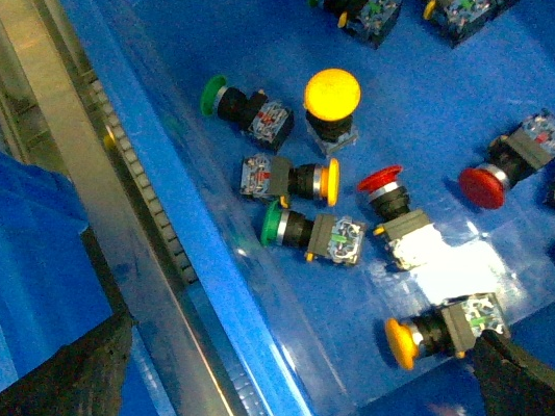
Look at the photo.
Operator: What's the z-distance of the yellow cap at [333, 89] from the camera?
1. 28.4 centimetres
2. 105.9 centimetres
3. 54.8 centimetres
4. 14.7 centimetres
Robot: 1
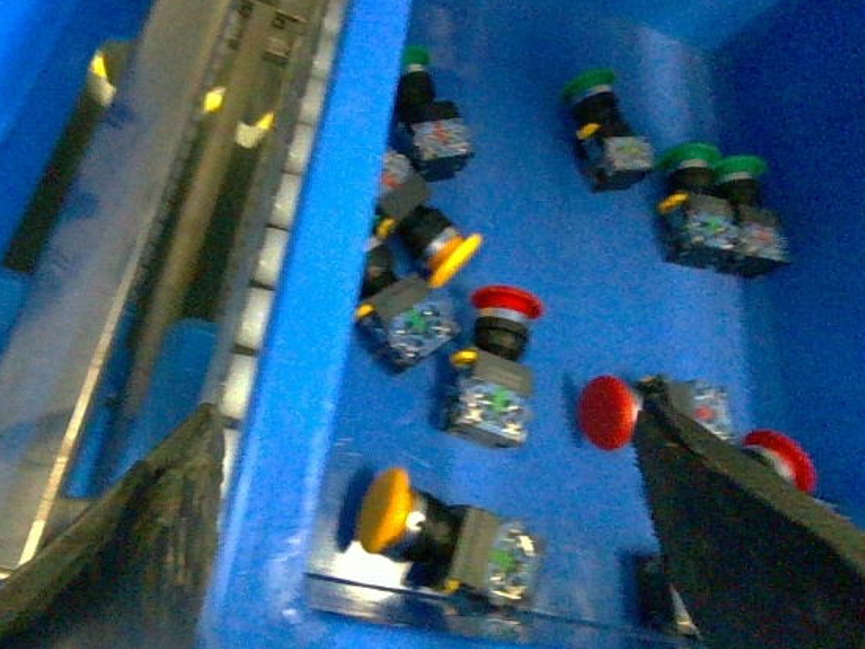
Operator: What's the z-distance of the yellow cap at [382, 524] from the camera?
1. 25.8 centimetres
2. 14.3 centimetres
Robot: 1
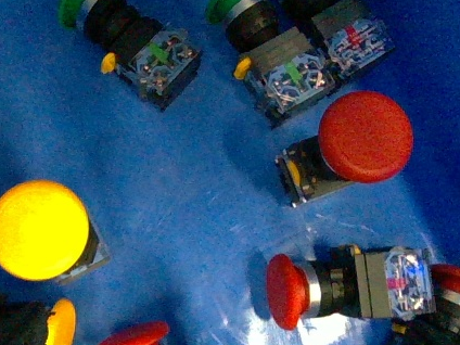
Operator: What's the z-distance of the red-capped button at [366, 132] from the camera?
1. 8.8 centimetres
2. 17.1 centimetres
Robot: 2
